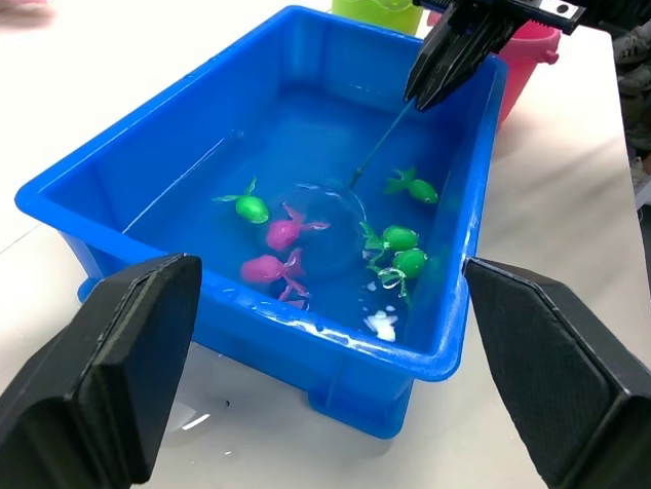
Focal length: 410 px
Find the depth of pixel (573, 247). Use mm. -> 313 mm
How far off is pixel (559, 156) from whoever took this picture, in mm? -> 400 mm
In this picture, how far from the camera is pixel (383, 299), in mm? -> 227 mm
please estimate depth for the toy fish located at (274, 231)
Use mm. -> 242 mm
What's the z-distance of pixel (85, 195) from the camera, in mm? -> 194 mm
Tell me the distance from the viewpoint to pixel (513, 349). Use mm. -> 77 mm
Which sits closer to the camera, pixel (475, 49) or pixel (483, 192), in this frame? -> Pixel (483, 192)
